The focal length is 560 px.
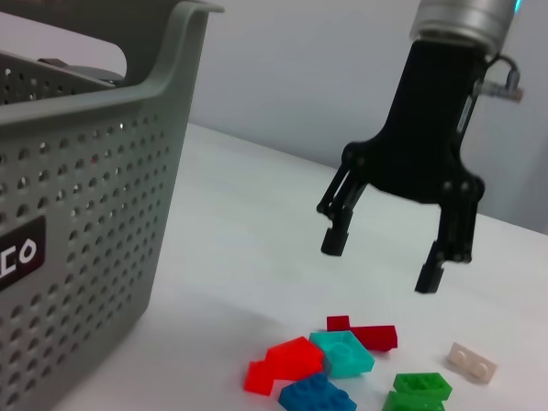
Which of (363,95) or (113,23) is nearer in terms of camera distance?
(113,23)

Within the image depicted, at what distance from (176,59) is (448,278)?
0.372 meters

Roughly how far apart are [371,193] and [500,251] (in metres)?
0.174

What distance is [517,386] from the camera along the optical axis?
384 mm

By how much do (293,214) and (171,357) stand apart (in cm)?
29.0

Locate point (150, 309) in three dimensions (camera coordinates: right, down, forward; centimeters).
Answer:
(-8.3, 7.0, 37.2)

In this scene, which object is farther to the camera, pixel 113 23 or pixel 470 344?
pixel 470 344

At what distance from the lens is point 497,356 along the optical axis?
417mm

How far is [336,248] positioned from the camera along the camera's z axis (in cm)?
39.5

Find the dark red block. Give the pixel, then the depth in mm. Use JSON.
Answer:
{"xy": [374, 337], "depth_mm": 382}

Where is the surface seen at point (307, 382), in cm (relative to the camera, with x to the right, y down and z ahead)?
(1.9, 10.1, 31.9)

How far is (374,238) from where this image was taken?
58.5 centimetres

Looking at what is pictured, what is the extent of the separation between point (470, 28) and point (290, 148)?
55.0 cm

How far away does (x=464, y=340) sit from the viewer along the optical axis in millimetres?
426

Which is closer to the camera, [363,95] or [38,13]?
[38,13]

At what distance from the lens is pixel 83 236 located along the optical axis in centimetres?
23.4

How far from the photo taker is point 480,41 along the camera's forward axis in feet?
0.994

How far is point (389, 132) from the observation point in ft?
1.106
